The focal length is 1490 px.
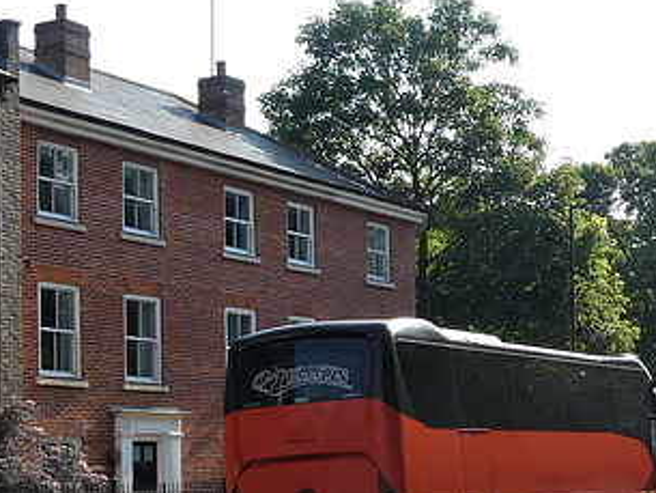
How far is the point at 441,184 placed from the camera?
54.5 metres

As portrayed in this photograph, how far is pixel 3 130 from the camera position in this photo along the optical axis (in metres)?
28.0

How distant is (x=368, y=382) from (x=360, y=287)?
811 inches

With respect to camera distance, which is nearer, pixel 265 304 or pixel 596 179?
pixel 265 304

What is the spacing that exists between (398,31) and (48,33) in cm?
2186

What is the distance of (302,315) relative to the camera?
36108 mm

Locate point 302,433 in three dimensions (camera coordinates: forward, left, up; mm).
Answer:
(18107, 312, -2278)

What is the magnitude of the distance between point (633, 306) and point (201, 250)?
33.1m

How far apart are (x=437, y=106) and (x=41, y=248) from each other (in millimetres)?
26744

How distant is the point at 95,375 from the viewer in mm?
29950

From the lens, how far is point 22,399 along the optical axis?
1095 inches

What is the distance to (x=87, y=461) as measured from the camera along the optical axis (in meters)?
29.2

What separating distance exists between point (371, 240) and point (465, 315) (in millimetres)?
12362

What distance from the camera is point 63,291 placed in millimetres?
29867

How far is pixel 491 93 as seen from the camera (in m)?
53.8

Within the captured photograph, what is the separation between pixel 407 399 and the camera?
18.1 meters

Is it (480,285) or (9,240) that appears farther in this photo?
(480,285)

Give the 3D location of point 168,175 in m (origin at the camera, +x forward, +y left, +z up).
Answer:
(32.61, 3.44, 1.54)

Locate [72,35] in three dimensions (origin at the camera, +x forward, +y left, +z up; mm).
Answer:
(34175, 5767, 4763)

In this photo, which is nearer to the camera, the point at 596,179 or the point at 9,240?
the point at 9,240

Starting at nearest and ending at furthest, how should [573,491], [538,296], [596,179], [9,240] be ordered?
[573,491] → [9,240] → [538,296] → [596,179]

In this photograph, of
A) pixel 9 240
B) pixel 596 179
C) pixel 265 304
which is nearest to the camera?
pixel 9 240

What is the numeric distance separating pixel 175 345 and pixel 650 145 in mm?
38331
